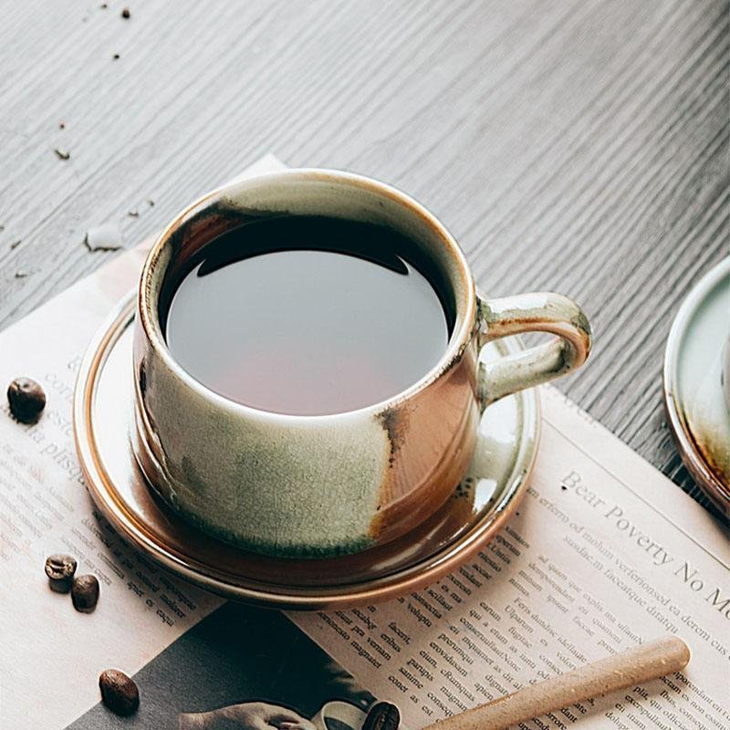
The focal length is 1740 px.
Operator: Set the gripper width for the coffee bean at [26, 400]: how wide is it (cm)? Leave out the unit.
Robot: 1.1
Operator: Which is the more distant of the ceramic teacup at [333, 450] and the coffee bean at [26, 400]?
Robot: coffee bean
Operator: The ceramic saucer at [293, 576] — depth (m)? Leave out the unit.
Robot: 0.467
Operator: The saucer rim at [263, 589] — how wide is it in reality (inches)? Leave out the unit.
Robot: 4.5
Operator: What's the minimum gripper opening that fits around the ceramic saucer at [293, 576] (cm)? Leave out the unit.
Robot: 11.7
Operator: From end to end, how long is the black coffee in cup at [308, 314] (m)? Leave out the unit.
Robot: 0.081
